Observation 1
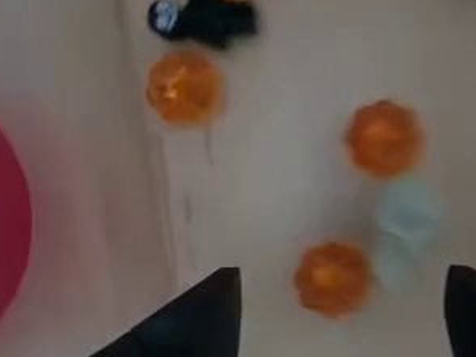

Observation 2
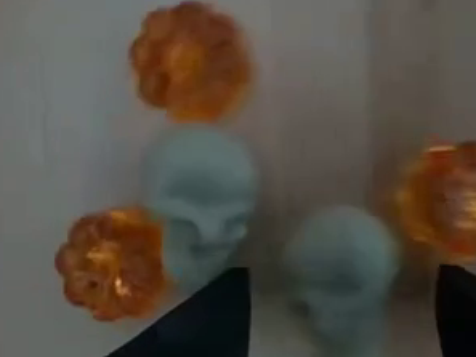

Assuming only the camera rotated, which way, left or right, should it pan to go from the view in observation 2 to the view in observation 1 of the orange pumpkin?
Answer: left
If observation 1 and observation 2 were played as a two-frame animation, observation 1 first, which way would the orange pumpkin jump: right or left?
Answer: left
